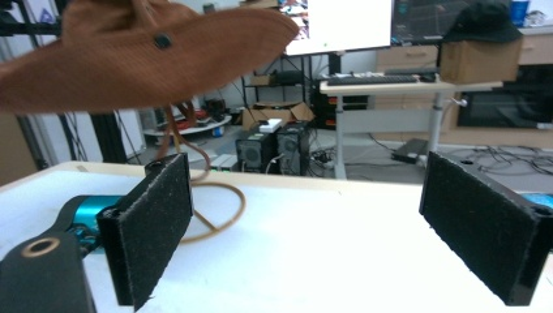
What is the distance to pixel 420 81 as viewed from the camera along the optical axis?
1361 mm

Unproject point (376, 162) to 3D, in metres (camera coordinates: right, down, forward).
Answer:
(0.734, 0.046, 2.082)

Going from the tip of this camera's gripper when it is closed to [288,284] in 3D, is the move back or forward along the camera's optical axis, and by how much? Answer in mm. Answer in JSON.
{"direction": "forward", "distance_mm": 162}

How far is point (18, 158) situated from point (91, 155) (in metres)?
0.483

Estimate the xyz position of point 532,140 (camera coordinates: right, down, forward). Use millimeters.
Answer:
(1939, -121, 2129)

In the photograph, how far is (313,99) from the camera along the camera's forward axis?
275.3 cm

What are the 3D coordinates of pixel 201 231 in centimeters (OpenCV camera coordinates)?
(-9.6, 9.6, 36.1)

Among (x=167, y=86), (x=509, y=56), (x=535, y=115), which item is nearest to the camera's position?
(x=167, y=86)

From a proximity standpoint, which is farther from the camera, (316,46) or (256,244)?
(316,46)

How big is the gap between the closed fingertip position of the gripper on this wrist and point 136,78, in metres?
0.171

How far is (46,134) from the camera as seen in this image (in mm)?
1692

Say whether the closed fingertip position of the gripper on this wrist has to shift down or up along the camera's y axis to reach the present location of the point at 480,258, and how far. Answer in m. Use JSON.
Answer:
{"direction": "down", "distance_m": 0.021}

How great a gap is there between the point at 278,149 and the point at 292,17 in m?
0.769

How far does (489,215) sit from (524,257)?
1.2 cm

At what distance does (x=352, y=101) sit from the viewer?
2.603 m

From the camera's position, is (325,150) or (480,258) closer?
(480,258)

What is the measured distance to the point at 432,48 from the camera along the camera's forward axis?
209.7 cm

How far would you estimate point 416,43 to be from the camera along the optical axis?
5.184 ft

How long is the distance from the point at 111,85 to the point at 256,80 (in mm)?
3011

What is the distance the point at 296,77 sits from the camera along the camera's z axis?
118.34 inches

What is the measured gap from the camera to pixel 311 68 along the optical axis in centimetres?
294.9

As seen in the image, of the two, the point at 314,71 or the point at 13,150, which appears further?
the point at 314,71

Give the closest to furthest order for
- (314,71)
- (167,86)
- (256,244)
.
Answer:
(167,86)
(256,244)
(314,71)

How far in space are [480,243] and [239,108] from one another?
10.954 feet

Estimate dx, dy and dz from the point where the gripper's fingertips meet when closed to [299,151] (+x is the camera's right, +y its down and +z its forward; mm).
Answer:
(135, -33, 1671)

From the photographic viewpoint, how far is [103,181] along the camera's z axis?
0.543 meters

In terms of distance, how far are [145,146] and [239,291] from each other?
9.145 feet
